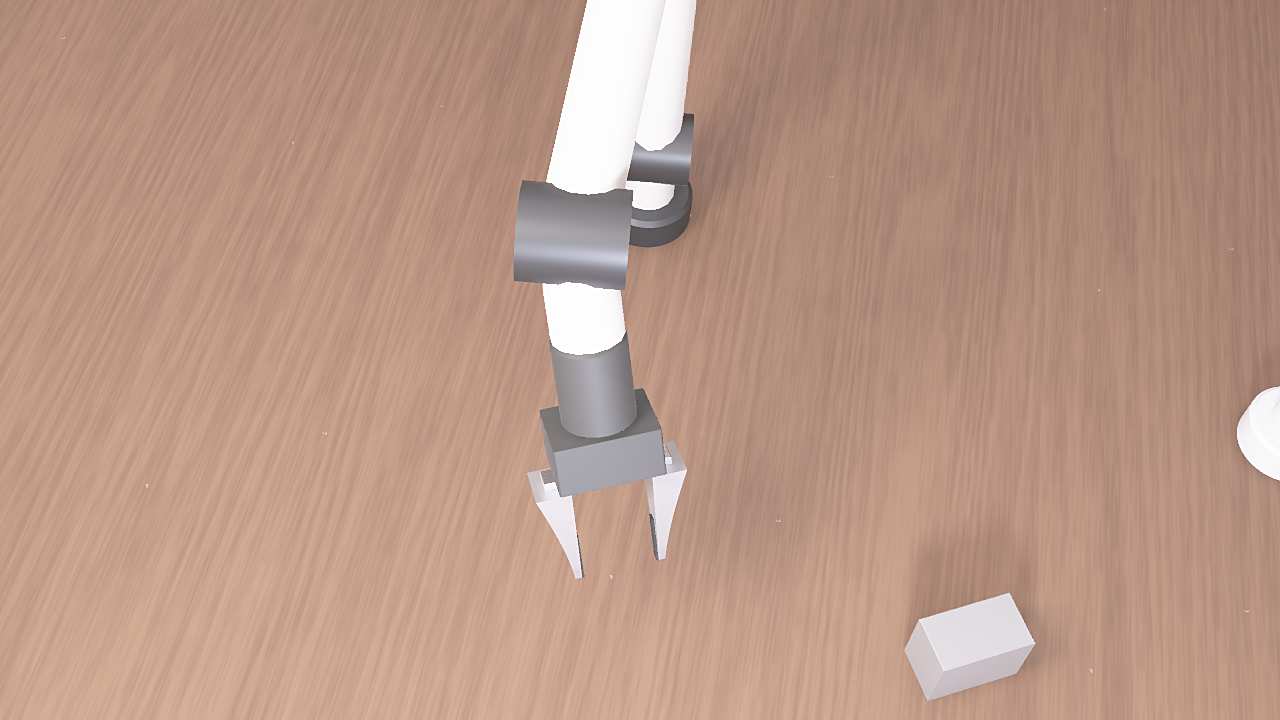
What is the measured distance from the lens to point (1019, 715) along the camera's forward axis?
3.830 feet

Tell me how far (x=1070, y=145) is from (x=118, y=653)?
0.963 metres

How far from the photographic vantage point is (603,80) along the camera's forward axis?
94.3cm

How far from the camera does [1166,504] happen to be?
1.279 m

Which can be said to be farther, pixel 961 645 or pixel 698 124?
pixel 698 124

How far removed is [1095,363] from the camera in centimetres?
135.6

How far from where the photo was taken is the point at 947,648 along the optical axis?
1133 millimetres

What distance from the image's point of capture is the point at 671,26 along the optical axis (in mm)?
1209

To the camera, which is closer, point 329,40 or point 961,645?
point 961,645

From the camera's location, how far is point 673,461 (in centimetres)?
104.5

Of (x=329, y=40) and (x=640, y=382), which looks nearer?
(x=640, y=382)

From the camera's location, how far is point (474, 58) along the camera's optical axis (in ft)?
4.979

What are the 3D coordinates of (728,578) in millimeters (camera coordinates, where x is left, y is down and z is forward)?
(-69, 169, 1217)

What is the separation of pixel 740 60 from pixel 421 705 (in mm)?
720

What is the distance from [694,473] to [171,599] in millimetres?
415

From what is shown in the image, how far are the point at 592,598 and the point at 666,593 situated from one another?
5.7cm

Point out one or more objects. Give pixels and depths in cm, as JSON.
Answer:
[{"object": "box", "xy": [969, 646], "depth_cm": 113.5}]

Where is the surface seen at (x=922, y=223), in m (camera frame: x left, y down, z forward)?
(-0.258, -0.125, 1.434)
